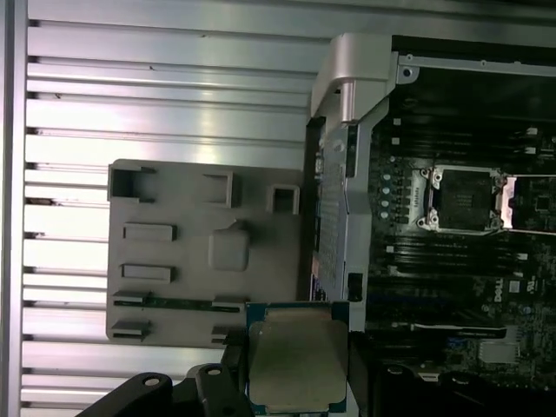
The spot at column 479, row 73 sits 232 millimetres from the camera.
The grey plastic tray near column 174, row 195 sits 384 millimetres from the camera.
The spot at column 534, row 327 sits 393 millimetres from the camera.
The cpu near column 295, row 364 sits 142 millimetres from the camera.
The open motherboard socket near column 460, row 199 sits 381 millimetres from the camera.
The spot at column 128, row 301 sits 368 millimetres from the camera.
